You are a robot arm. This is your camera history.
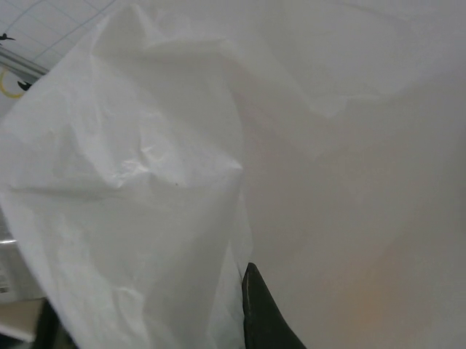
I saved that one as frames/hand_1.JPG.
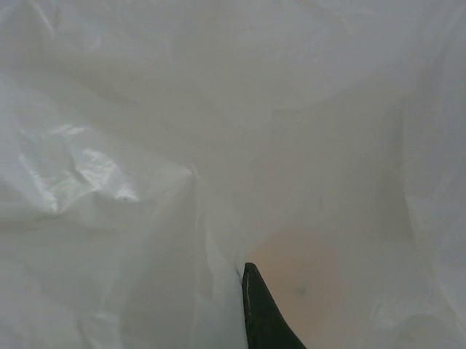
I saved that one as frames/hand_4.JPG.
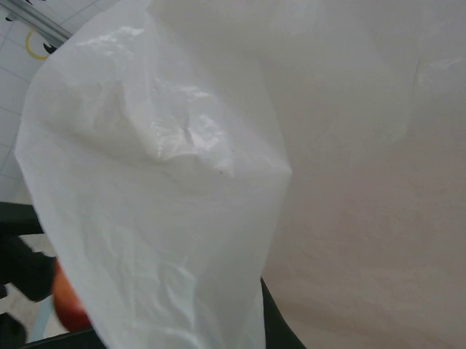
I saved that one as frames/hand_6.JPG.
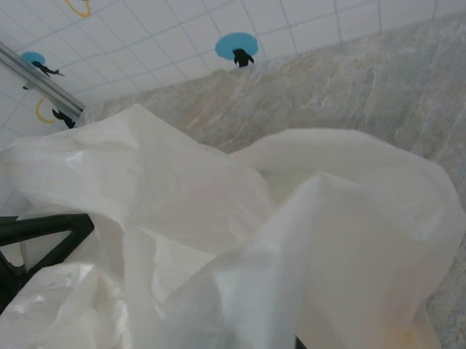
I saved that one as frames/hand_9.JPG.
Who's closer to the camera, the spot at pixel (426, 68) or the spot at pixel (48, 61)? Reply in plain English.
The spot at pixel (426, 68) is closer to the camera.
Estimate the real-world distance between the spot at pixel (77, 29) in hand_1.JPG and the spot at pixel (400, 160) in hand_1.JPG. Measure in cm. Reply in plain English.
About 67.6 cm apart.
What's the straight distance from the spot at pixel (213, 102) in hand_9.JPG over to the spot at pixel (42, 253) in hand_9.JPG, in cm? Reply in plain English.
They're about 40.0 cm apart.
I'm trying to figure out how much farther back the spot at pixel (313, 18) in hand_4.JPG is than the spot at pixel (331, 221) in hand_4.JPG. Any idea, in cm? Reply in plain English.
4.3 cm behind.
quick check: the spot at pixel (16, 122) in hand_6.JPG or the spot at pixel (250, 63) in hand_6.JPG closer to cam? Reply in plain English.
The spot at pixel (250, 63) in hand_6.JPG is nearer the lens.
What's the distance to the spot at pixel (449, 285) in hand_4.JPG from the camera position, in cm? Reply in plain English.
Approximately 16.5 cm.
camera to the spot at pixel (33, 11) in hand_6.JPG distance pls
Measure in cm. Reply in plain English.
Looks like 69.8 cm.
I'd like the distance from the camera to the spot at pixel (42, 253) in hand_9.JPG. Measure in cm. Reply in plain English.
Depth: 20.6 cm.
